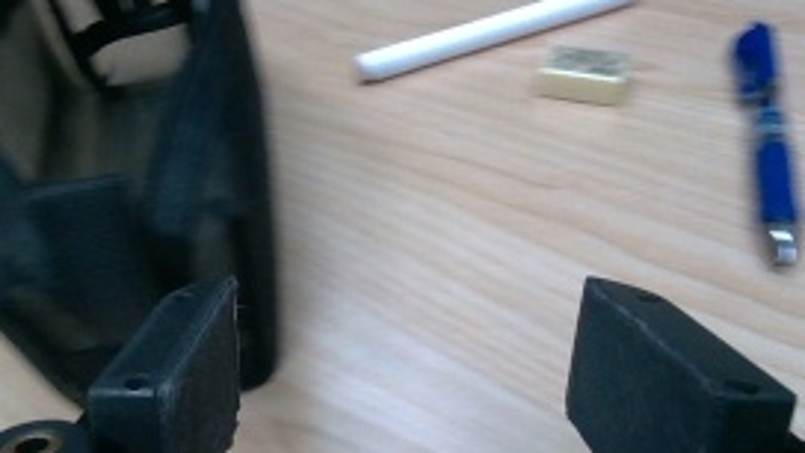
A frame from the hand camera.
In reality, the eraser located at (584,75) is two centimetres wide.
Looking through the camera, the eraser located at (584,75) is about twenty-five centimetres away.
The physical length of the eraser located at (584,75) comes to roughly three centimetres.
